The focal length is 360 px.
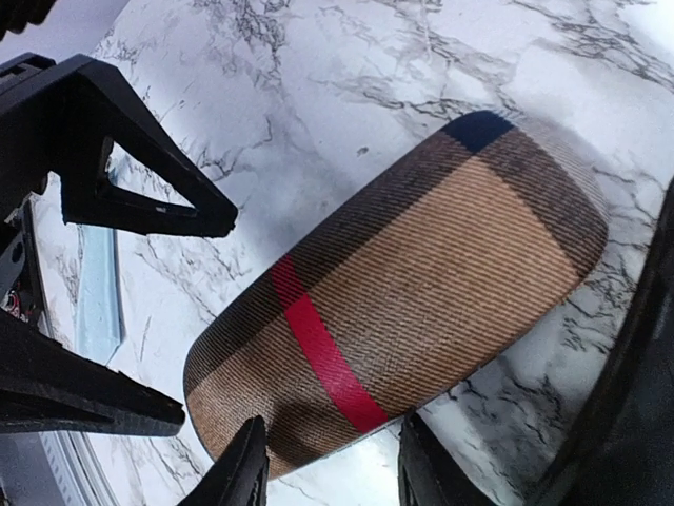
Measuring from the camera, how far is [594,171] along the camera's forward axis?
0.335 ft

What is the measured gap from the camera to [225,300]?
0.17 metres

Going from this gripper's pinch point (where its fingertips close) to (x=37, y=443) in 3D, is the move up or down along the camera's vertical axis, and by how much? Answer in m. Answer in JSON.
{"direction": "down", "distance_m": 0.159}

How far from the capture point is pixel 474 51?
0.13m

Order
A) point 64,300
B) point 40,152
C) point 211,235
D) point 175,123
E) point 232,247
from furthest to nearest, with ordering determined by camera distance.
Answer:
point 64,300
point 175,123
point 232,247
point 211,235
point 40,152

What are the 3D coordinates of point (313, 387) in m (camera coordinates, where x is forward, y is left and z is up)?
(0.092, 0.004, -0.036)

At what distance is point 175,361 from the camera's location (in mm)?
176

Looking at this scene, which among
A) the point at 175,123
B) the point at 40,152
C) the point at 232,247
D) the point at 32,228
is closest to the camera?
the point at 40,152

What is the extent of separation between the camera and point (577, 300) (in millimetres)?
99

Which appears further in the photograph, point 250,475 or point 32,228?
point 32,228

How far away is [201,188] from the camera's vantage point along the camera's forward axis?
0.392ft

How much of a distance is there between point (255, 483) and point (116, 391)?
1.66 inches

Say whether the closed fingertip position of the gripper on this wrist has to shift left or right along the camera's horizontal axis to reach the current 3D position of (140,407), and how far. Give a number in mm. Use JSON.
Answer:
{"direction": "left", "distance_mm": 41}

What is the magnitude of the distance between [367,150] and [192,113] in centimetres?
12.8

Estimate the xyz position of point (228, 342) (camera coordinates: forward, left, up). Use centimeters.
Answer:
(11.0, 3.2, -2.9)

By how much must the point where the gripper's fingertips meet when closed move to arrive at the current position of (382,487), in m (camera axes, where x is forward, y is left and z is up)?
(0.022, -0.019, -0.037)

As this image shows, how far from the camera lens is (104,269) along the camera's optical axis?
8.57 inches

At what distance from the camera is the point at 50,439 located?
0.25m

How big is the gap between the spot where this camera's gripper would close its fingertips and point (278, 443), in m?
0.02

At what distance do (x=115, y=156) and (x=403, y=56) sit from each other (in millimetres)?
230

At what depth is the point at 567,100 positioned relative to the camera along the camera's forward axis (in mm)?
109

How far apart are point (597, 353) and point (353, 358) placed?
0.08m

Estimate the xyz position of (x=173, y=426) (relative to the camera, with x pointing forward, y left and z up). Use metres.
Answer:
(0.071, 0.035, -0.040)

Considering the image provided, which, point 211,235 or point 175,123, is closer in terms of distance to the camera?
point 211,235

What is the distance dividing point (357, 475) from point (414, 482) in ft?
0.18

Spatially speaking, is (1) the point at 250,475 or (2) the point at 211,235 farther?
(2) the point at 211,235

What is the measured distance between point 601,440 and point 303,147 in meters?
0.16
